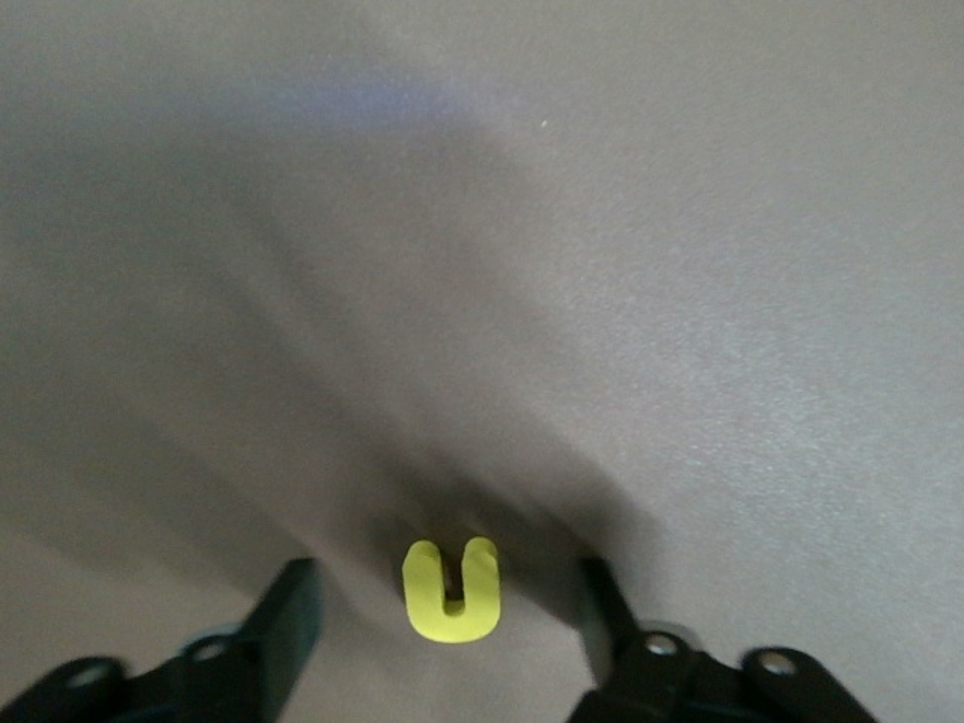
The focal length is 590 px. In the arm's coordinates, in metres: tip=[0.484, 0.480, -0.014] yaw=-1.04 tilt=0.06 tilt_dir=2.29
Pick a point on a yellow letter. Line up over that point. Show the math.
Yellow letter: at (452, 625)
Where the gripper would land: (447, 576)
Error right in the image ≈ 0.004 m
Error up in the image ≈ -0.003 m
Image right, in the arm's axes = (cos(yaw), sin(yaw)) = (cos(-1.04), sin(-1.04)) = (0.506, -0.862)
Image up, in the arm's axes = (-sin(yaw), cos(yaw)) = (0.862, 0.506)
Move = error right * image right + error up * image up = 0.004 * (0.506, -0.862) + (-0.003) * (0.862, 0.506) = (-0.001, -0.005) m
Goal = tip + move = (0.484, 0.480) + (-0.001, -0.005) = (0.483, 0.475) m
Length of the move = sqrt((-0.001)^2 + (-0.005)^2) = 0.005 m
Lined up to begin with (within 0.02 m)? 0.005 < 0.02, so yes
